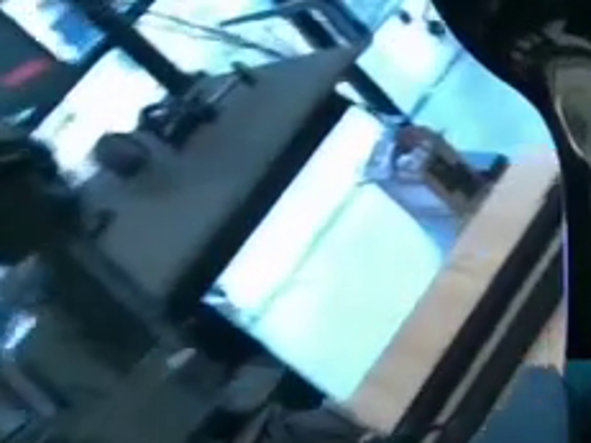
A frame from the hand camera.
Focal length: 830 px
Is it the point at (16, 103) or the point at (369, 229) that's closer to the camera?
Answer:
The point at (16, 103).
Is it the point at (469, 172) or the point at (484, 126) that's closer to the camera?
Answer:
The point at (469, 172).
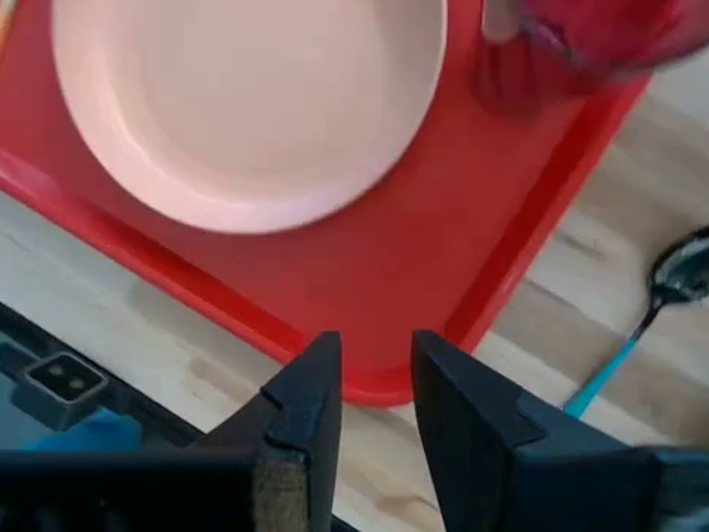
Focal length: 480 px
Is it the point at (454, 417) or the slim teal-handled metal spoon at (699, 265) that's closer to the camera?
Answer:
The point at (454, 417).
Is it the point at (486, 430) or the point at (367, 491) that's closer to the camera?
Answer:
The point at (486, 430).
